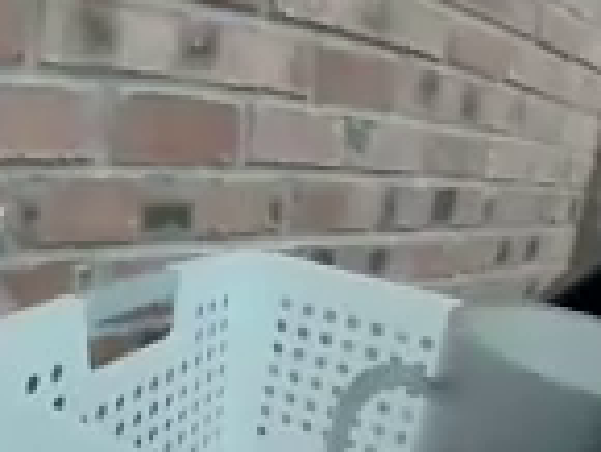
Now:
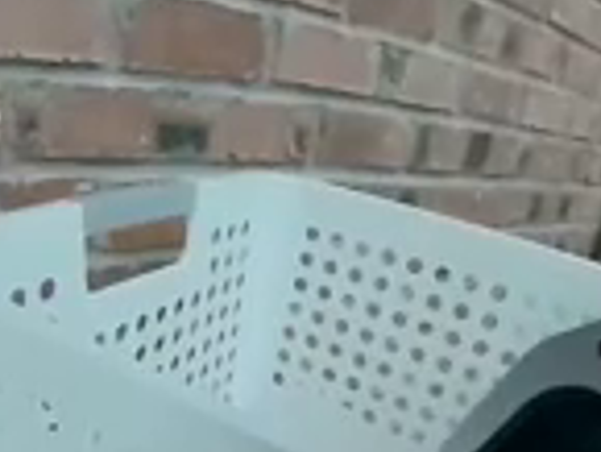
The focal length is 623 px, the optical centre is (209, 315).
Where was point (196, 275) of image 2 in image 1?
[184, 347]
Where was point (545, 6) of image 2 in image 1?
[500, 66]
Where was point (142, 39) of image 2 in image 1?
[129, 133]
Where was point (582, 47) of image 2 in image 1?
[540, 99]
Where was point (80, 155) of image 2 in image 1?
[76, 239]
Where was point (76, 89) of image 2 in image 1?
[71, 181]
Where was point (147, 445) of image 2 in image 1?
out of view
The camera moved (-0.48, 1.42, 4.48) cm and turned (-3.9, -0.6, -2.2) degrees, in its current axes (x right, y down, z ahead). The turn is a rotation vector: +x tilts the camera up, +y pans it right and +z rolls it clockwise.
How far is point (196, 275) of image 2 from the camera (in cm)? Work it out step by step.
Match in image 1: (184, 347)
Lens distortion: small
Corrected for the turn = (184, 347) rotated by (3.9, 0.6, 2.2) degrees = (190, 304)
Parallax in y = 304 - 275 = 29 px
Pixels from centre = 304 - 315 = -11 px
Depth = (focal length × move down - pixels from centre × move ahead) / parallax = (623 × 1.42 - (-11) × 4.48) / 29 = (884.66 - (-49.28)) / 29 = 933.94 / 29 = 32.2 cm
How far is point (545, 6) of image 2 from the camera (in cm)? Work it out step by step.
Match in image 1: (500, 66)
Lens distortion: too large to triangulate
Estimated depth ≈ 57.3 cm
